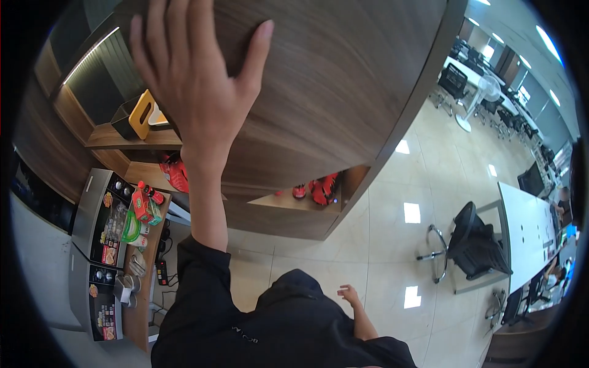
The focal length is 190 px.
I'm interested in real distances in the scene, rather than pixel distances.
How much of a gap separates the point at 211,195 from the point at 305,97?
6.26 inches

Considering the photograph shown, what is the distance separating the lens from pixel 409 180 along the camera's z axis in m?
1.81

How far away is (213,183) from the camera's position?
0.615 feet

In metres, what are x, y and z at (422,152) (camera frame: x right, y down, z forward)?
(1.620, -0.394, 2.033)

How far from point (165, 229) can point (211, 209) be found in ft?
5.61

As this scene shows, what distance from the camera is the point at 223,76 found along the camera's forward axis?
113mm

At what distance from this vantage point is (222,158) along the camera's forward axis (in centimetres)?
16.8

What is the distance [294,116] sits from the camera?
9.04 inches

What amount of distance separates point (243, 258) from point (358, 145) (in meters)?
1.48

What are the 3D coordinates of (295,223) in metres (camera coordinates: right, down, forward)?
(-0.016, 0.237, 1.096)

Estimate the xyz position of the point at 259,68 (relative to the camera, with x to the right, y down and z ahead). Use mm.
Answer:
(-31, -92, 129)

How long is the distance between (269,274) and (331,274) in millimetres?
519

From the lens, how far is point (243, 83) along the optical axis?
128mm

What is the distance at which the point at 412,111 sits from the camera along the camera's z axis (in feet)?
0.96

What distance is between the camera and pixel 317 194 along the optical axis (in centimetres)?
82.3

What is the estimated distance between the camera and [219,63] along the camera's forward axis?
0.335 feet
